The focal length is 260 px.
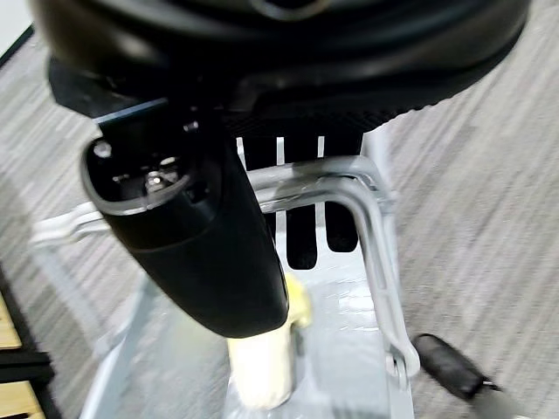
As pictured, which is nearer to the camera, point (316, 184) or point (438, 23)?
point (438, 23)

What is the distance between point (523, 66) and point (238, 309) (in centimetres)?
95.8

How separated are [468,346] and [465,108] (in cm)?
56.5

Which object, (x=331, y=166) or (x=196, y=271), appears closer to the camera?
(x=196, y=271)

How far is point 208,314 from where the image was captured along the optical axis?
0.079 metres

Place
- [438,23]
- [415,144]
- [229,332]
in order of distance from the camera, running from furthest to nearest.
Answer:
[415,144]
[229,332]
[438,23]

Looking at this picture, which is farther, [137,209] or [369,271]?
[369,271]

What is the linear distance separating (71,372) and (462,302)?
1.071 m

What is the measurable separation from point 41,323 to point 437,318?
1.219 meters

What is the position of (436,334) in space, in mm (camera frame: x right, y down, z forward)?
(320, 236, 533)

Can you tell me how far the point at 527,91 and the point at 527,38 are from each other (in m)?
0.184

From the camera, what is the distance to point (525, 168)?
1.893 feet

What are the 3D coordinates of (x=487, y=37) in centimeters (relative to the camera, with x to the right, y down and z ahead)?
(4.0, -3.5, 5.0)

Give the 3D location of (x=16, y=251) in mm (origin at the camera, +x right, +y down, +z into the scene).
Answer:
(-1145, 146, 1136)

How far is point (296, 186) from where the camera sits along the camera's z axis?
0.308ft

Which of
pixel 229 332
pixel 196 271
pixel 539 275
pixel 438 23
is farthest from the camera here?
pixel 539 275

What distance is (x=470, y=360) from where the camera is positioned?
0.501m

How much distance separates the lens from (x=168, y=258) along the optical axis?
6.2cm

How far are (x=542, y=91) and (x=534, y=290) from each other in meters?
0.484

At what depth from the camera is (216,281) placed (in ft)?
0.228

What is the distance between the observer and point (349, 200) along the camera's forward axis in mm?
100

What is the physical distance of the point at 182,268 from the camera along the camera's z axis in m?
0.065

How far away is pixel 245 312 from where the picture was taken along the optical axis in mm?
81
